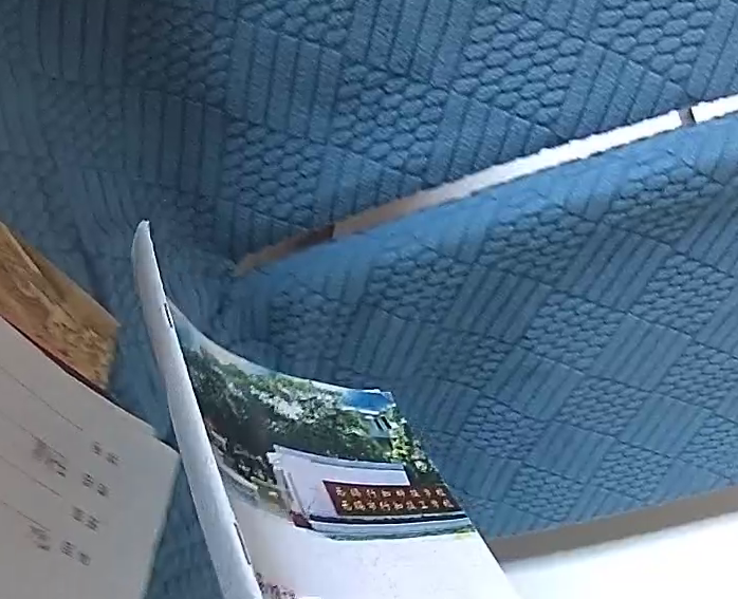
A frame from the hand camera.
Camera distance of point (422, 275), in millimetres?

Looks like 510 mm.

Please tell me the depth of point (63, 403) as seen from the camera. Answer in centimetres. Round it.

Around 33 cm.

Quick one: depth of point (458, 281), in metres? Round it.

Looks like 0.51 m.

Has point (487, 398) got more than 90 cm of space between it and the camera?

Nope

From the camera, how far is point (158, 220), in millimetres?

491 mm, roughly.

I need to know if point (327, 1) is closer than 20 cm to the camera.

Nope

